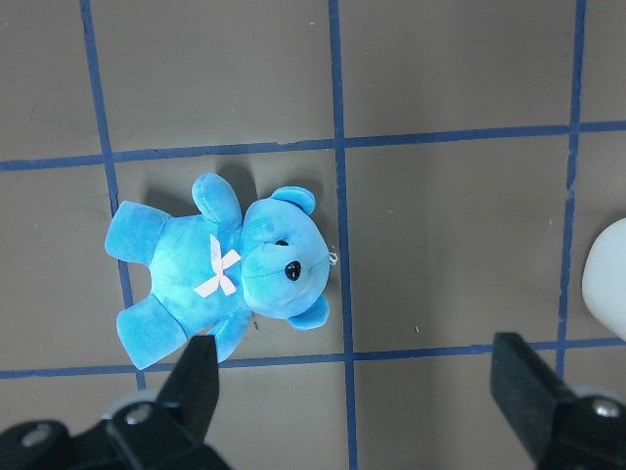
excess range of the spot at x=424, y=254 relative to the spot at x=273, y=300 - 3.1 in
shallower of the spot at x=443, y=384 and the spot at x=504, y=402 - the spot at x=504, y=402
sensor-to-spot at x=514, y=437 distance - 19.9 in
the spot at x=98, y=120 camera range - 18.0 in
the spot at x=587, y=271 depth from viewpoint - 18.7 in
